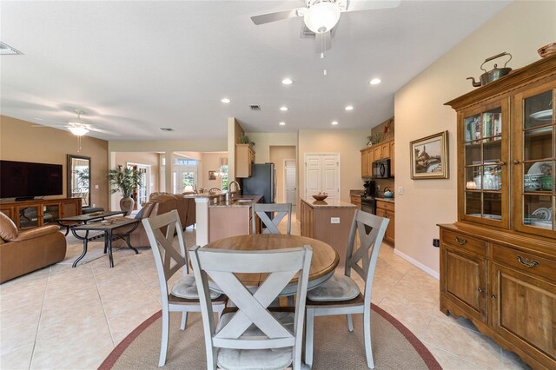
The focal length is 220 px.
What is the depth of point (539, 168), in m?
1.450
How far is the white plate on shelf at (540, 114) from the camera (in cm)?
140.7
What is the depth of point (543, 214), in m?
1.429
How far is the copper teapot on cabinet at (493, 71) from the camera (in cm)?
169.9
